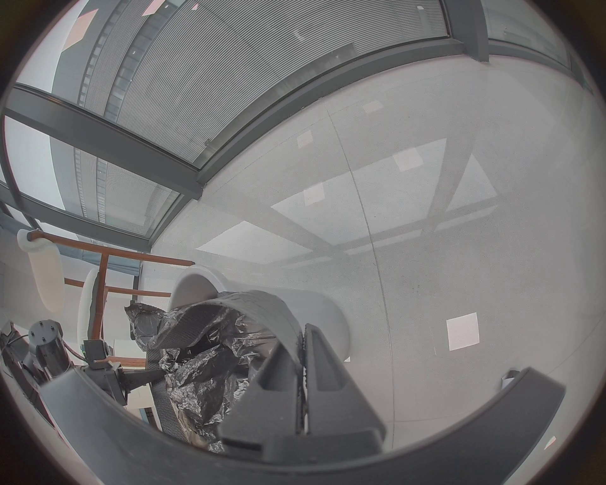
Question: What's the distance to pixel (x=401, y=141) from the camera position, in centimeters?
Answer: 29.5 centimeters

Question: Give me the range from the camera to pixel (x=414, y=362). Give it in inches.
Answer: 7.7 inches

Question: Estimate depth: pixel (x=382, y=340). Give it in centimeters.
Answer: 23.9 centimeters

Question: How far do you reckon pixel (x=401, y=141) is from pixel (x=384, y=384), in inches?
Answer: 19.1 inches

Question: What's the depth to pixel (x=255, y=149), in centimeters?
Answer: 61.8 centimeters

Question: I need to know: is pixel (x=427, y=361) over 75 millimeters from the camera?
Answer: yes

